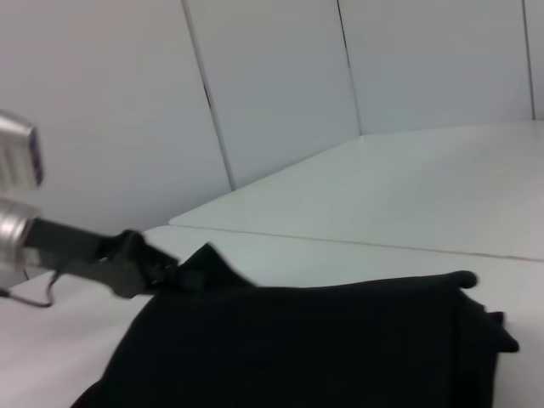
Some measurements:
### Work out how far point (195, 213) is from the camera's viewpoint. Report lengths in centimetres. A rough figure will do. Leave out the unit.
91

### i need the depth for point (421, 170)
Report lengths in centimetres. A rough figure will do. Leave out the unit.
83

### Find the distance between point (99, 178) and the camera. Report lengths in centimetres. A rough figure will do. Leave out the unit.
90

